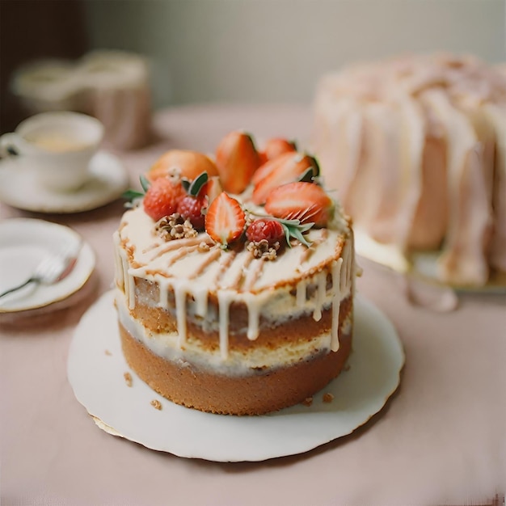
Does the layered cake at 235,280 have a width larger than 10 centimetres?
yes
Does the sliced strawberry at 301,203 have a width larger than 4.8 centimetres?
no
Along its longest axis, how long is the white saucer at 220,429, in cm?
roughly 19.8 centimetres
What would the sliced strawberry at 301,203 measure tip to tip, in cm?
roughly 4.2 centimetres
